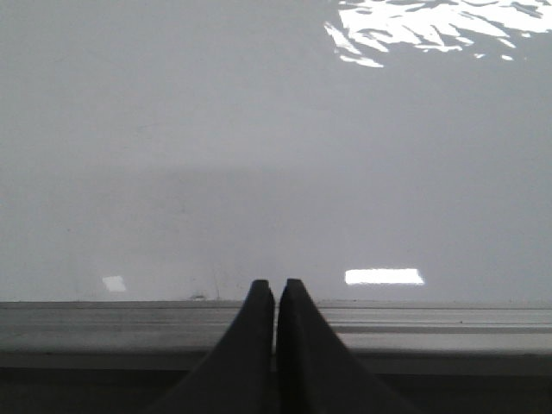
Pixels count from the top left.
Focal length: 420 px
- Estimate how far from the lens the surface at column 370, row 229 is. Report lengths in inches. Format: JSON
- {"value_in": 7.0}
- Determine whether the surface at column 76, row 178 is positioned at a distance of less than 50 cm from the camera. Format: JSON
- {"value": true}
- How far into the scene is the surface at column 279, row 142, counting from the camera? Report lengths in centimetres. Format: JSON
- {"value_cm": 18.7}
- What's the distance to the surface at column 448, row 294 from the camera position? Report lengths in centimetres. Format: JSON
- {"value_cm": 17.3}
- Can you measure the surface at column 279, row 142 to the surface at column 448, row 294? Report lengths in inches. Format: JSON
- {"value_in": 3.7}
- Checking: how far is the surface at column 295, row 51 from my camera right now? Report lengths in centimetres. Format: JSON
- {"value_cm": 18.9}
